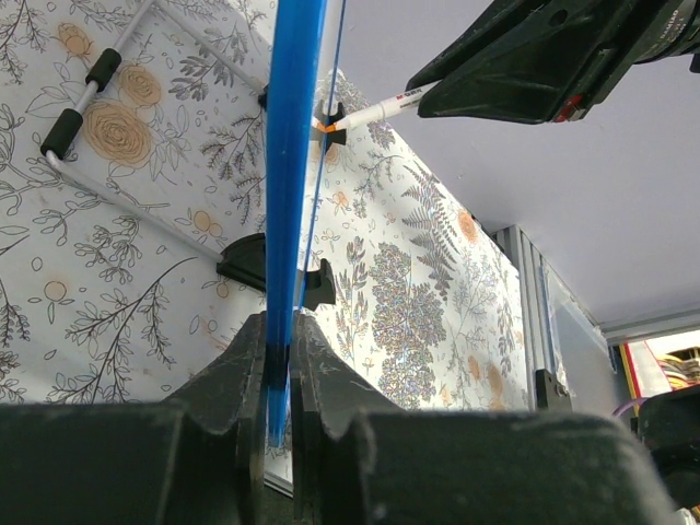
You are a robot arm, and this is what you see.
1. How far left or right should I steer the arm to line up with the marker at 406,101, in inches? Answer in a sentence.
Relative to the jaws, the side-to-side position of the marker at 406,101 is 2.7 in to the right.
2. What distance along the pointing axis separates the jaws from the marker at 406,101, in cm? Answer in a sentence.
The approach-axis offset between the TCP and the marker at 406,101 is 16.8 cm.
